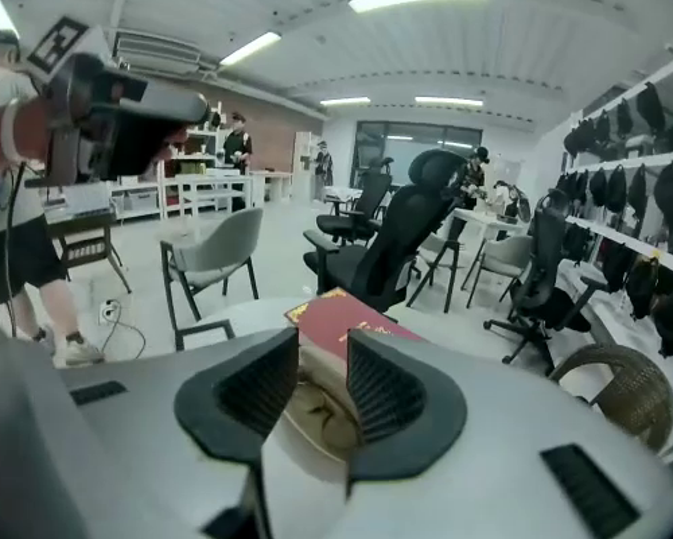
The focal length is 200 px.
Can you measure point (419, 333) to point (440, 59)? [m] Number only.
3.54
How far does point (382, 270) lie from the point of view of this shot? [m] Number only.
0.98
How much further away from here is point (217, 218) than point (238, 244)? [m] Number only.
2.12
How far apart, point to point, are point (318, 187) and point (382, 270)? [m] Number only.
4.70
Depth order question: does point (318, 187) come after point (461, 181) going away from the camera? (Y/N)
Y
Camera-to-point (419, 333) range? [m] Number only.
1.43
